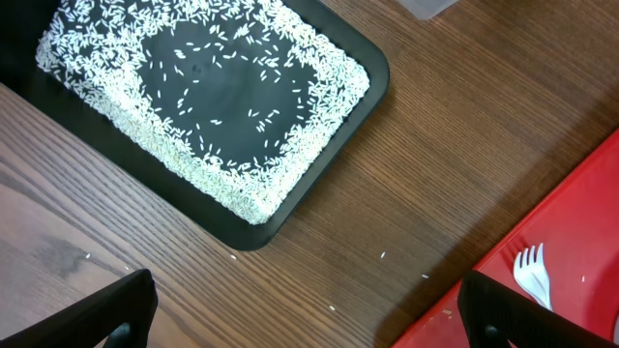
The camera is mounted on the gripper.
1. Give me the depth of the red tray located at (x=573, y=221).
I'd estimate 26.5 cm.
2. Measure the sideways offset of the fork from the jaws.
Around 19.7 cm right.
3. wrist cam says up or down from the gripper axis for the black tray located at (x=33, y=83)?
It has to go up to point at the black tray located at (x=33, y=83).
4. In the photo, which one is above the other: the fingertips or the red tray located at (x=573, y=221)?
In the photo, the red tray located at (x=573, y=221) is above the fingertips.
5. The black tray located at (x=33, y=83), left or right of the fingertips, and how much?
I'd say 23.5 cm left.
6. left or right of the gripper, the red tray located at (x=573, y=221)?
Right, no doubt.
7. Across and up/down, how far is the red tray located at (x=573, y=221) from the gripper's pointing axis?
The sideways and vertical offset from the gripper's axis to the red tray located at (x=573, y=221) is 22.5 cm right and 8.1 cm down.
